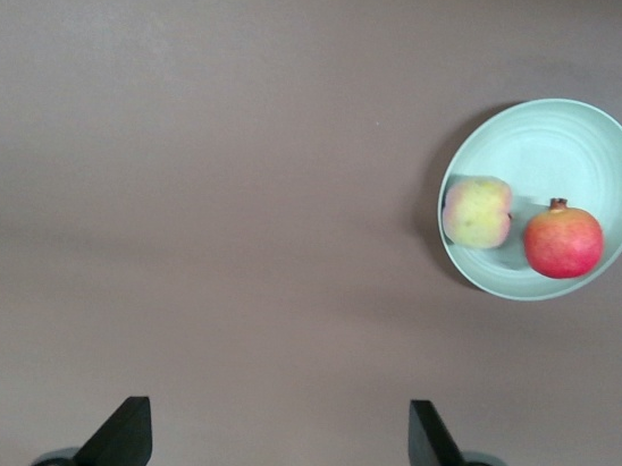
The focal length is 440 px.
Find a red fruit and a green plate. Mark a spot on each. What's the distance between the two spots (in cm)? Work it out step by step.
Red fruit: pixel (563, 237), depth ≈ 43.2 cm
Green plate: pixel (551, 146), depth ≈ 48.9 cm
Gap across the image ≈ 10.5 cm
Depth gap = 48.9 - 43.2 = 5.7 cm
Total distance = sqrt(gap across the image^2 + depth gap^2) = sqrt(10.5^2 + 5.7^2) = 11.9 cm
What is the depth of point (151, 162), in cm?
50.4
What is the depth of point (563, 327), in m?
0.548
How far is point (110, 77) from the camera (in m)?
0.479
